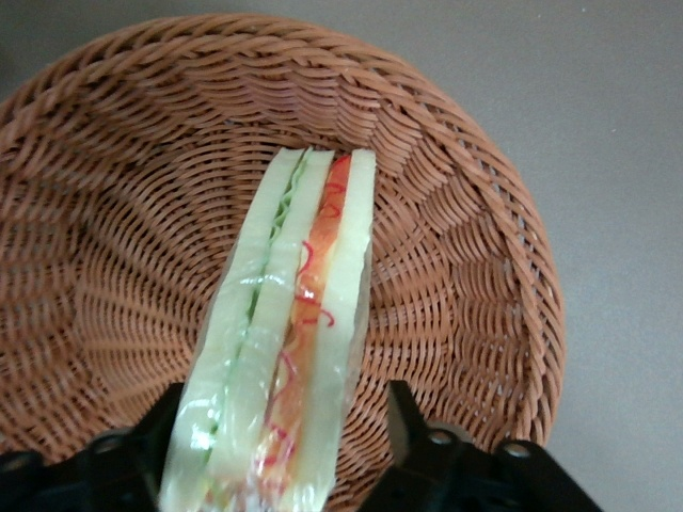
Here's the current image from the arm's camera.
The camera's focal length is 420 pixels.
the spot at 105,141 range from camera: 19.8 cm.
the spot at 614,308 range from camera: 22.8 cm.
the spot at 514,370 range from camera: 18.9 cm.
